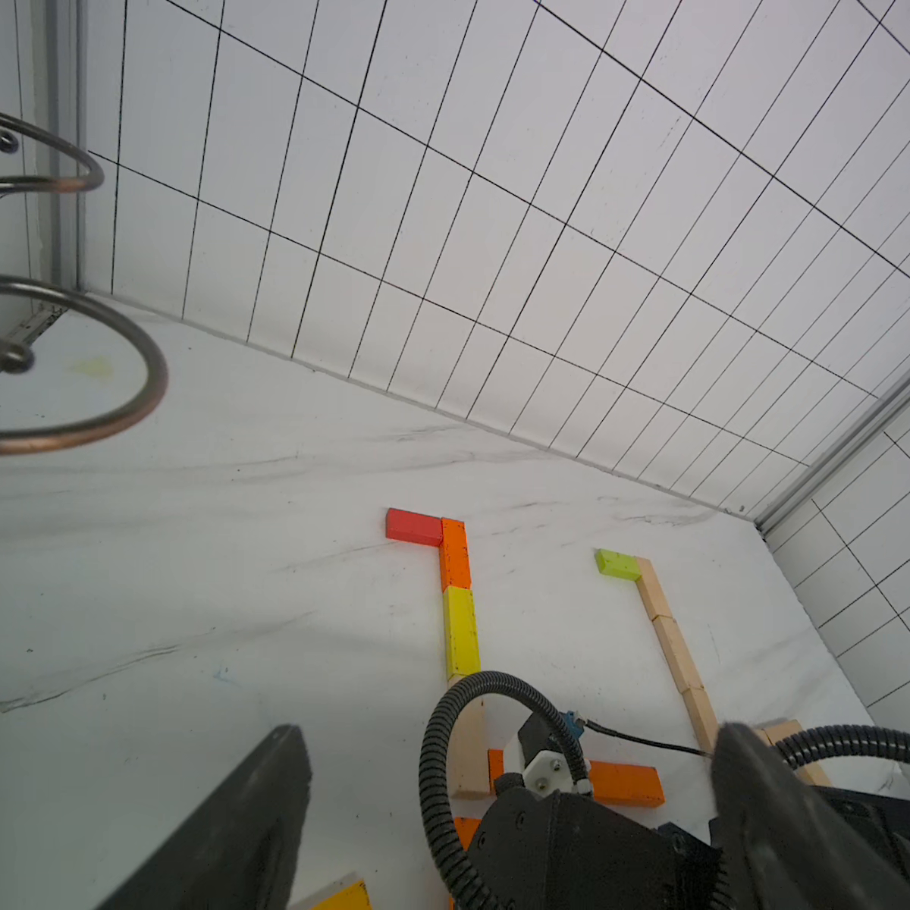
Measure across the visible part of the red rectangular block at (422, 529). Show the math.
Real size ≈ 6.3 cm
Opposite edges: (386, 522), (443, 533)
Size in pixels = √((443 − 386)² + (533 − 522)²) = 58 px
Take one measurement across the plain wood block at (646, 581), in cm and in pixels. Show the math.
Real size ≈ 8.0 cm
Opposite edges: (637, 557), (661, 616)
Size in pixels = √((661 − 637)² + (616 − 557)²) = 64 px
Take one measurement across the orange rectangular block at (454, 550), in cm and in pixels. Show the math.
Real size ≈ 7.3 cm
Opposite edges: (453, 520), (456, 586)
Size in pixels = √((456 − 453)² + (586 − 520)²) = 66 px
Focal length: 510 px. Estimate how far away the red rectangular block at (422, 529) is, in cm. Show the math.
Depth = focal length × real size / size in pixels = 510 × 6.3 / 58 = 55.4 cm
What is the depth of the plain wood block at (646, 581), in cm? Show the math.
Depth = focal length × real size / size in pixels = 510 × 8.0 / 64 = 63.8 cm
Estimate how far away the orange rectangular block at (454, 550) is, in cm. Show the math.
Depth = focal length × real size / size in pixels = 510 × 7.3 / 66 = 56.4 cm
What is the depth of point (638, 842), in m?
0.18
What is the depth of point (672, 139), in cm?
59.0
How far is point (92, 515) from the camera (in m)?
0.41
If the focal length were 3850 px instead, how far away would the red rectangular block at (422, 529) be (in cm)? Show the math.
Depth = focal length × real size / size in pixels = 3850 × 6.3 / 58 = 418.2 cm
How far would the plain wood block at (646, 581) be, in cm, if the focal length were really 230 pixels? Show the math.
Depth = focal length × real size / size in pixels = 230 × 8.0 / 64 = 28.8 cm
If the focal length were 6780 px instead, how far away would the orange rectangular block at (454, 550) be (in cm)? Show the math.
Depth = focal length × real size / size in pixels = 6780 × 7.3 / 66 = 749.9 cm
